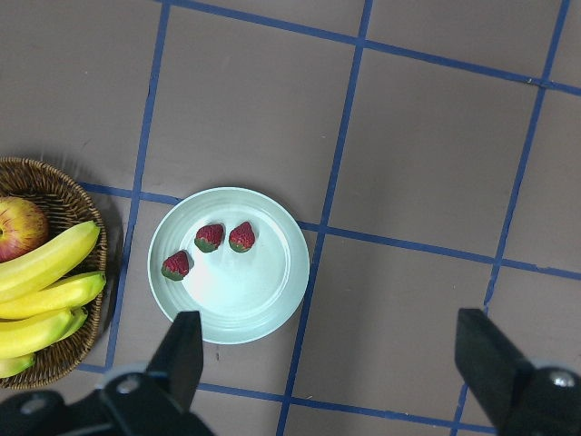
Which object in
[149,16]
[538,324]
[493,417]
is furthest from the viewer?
[538,324]

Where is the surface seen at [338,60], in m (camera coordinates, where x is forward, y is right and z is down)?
(0.526, 0.050, -0.194)

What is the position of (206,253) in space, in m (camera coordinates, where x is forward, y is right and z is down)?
(0.540, -0.116, 0.047)

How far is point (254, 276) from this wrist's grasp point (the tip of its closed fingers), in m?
0.395

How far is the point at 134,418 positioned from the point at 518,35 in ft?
1.995

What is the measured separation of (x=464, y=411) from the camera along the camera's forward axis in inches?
23.22

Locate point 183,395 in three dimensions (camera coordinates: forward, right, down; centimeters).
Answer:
(12.2, -3.3, 5.1)

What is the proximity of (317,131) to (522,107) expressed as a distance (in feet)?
0.875

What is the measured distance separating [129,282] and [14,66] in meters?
0.296

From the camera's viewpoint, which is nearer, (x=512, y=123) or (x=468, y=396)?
(x=512, y=123)

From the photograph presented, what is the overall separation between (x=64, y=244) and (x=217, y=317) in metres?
0.199

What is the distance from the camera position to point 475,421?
592 millimetres

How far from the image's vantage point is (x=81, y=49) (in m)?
0.509

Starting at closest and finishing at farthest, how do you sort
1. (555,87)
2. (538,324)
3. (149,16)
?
(149,16) < (555,87) < (538,324)

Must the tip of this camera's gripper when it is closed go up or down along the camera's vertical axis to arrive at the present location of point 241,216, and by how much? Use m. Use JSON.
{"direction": "up", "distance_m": 0.039}

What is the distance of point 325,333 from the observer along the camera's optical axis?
56.6 cm

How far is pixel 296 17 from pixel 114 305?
1.409 feet

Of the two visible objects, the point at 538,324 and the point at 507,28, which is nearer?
the point at 507,28

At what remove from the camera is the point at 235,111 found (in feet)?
1.728

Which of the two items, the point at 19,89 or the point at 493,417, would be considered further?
the point at 19,89

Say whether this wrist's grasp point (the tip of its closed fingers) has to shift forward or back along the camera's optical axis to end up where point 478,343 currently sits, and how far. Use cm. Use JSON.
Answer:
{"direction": "back", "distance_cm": 3.4}

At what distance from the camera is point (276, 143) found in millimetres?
534

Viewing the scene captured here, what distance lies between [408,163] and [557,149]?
19.9cm

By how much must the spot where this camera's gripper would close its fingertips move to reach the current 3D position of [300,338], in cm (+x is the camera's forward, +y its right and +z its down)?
(40.6, -0.7, 12.3)

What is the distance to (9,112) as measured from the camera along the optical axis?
1.685 ft

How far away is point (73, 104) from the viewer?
20.33 inches

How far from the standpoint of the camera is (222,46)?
51.7 cm
